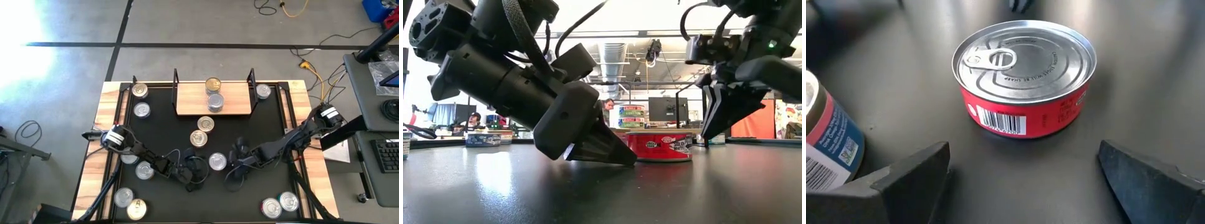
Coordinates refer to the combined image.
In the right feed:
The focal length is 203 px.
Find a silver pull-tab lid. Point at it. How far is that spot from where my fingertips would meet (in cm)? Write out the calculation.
Where the fingertips would meet: pixel (1025, 149), depth ≈ 11.0 cm
Silver pull-tab lid: pixel (1023, 78), depth ≈ 11.1 cm
Forward = object depth - fingertip depth = 11.1 - 11.0 = 0.1 cm
Right of the fingertips ≈ -0.1 cm
Down from the fingertips ≈ -3.8 cm
Distance = √(forward² + right² + down²) = √(0.1² + (-0.1)² + (-3.8)²) = 3.8 cm
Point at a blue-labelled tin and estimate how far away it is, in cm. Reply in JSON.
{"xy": [824, 143], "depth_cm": 8.9}
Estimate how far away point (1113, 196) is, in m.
0.097
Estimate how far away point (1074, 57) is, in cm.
11.9
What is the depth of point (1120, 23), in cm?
19.9
